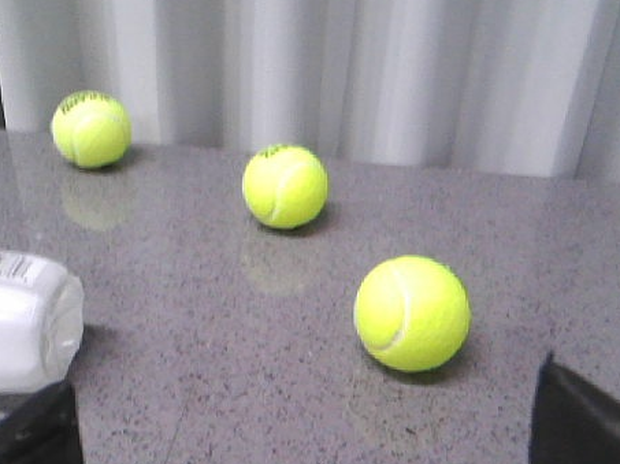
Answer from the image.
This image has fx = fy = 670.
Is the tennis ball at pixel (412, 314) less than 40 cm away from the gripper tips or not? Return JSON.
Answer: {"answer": true}
